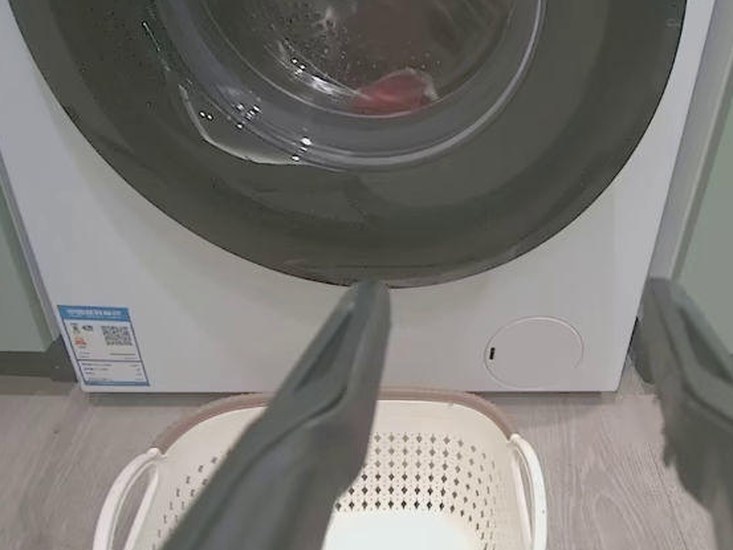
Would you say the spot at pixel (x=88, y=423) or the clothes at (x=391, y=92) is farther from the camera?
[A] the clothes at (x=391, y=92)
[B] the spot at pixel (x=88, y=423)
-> B
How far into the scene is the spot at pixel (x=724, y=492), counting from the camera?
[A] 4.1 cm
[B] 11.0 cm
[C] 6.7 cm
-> C
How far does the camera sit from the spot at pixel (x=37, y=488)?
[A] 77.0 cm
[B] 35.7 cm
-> A
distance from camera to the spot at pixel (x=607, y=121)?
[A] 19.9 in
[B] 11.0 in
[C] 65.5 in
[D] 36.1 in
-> A
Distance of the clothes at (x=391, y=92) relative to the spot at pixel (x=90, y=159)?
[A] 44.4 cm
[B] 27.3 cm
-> B
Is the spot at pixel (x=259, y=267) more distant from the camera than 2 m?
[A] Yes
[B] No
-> B
